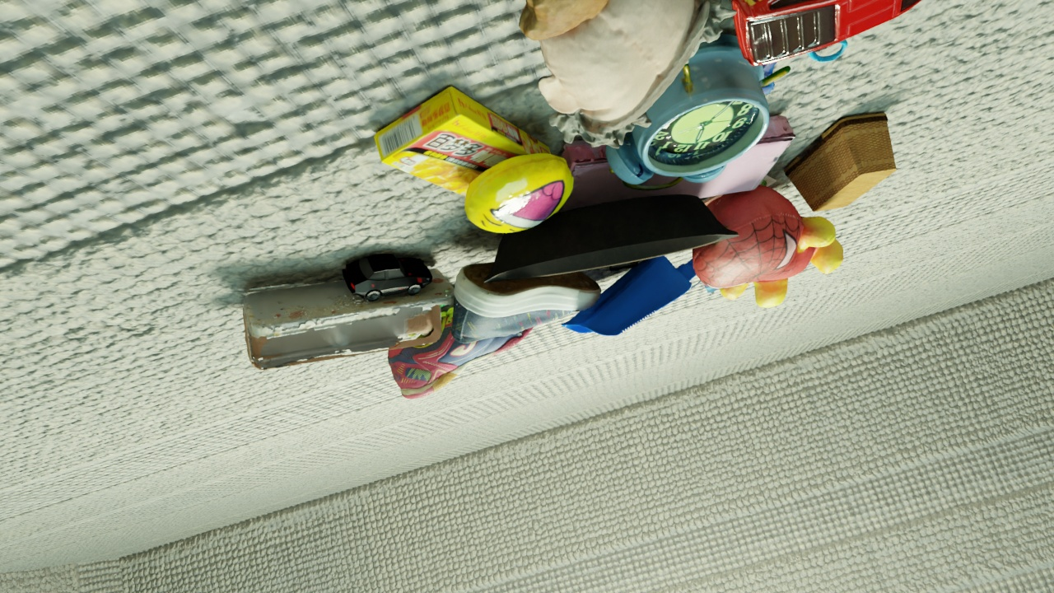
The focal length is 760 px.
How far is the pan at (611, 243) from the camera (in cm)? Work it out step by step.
Edges: (487, 275), (735, 232)
Real size across the line of sight ≈ 26.5 cm
Size in the image = √((735 - 487)² + (275 - 232)²) = 252 px
Distance = focal length × real size / size in the image = 760 × 26.5 / 252 = 79.9 cm
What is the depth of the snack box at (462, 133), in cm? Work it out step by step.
Edges: (375, 134), (550, 152)
Real size across the line of sight ≈ 14.1 cm
Size in the image = √((550 - 375)² + (152 - 134)²) = 176 px
Distance = focal length × real size / size in the image = 760 × 14.1 / 176 = 60.9 cm
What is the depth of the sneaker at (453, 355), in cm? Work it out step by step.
Edges: (407, 398), (529, 328)
Real size across the line of sight ≈ 19.1 cm
Size in the image = √((529 - 407)² + (398 - 328)²) = 141 px
Distance = focal length × real size / size in the image = 760 × 19.1 / 141 = 103.0 cm
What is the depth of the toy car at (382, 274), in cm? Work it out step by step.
Edges: (345, 282), (429, 269)
Real size across the line of sight ≈ 8.9 cm
Size in the image = √((429 - 345)² + (282 - 269)²) = 85 px
Distance = focal length × real size / size in the image = 760 × 8.9 / 85 = 79.6 cm
